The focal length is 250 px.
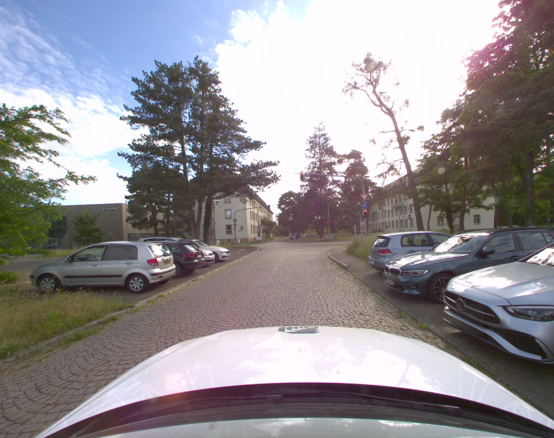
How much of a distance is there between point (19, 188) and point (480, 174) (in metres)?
13.9

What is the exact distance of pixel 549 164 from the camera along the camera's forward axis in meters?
16.6

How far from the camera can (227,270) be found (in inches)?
469

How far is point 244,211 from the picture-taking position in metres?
57.1

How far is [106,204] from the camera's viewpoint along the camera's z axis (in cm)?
5967

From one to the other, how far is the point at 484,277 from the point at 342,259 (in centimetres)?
1000

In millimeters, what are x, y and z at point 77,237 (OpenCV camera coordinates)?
(-34484, 3376, 45709)

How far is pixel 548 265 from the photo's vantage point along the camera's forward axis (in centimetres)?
311

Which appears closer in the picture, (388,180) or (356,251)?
(356,251)

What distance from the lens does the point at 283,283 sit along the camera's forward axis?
7596mm

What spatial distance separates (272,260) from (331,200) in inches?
1276

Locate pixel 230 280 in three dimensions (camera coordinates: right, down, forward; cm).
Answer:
(-162, 217, 888)

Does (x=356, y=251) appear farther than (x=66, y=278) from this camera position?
Yes

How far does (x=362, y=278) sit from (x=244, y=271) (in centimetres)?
512

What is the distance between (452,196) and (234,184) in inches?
1018

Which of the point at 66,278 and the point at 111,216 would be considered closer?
the point at 66,278

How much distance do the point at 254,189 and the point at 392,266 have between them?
2441cm

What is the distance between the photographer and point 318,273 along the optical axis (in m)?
9.29

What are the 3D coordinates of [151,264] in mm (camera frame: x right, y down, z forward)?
(-3678, 1337, 7543)

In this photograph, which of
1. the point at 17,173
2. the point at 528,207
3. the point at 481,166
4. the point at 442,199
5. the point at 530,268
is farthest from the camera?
the point at 442,199

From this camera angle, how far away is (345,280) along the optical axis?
7.81 m

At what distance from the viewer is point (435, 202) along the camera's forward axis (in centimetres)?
3144

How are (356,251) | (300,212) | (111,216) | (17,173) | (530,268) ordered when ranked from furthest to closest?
1. (111,216)
2. (300,212)
3. (356,251)
4. (17,173)
5. (530,268)
